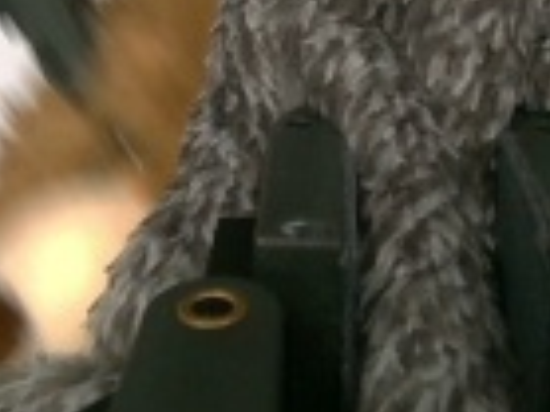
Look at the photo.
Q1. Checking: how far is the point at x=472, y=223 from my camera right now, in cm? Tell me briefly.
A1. The point at x=472, y=223 is at a depth of 8.7 cm.

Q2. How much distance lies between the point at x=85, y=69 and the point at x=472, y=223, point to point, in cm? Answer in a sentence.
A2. Going straight from the point at x=85, y=69 to the point at x=472, y=223 covers 7.7 cm.

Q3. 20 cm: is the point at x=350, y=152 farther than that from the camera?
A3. No

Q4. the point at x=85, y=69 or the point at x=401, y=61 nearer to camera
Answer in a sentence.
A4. Looking at the point at x=85, y=69 and the point at x=401, y=61, the camera sits closer to the point at x=401, y=61.

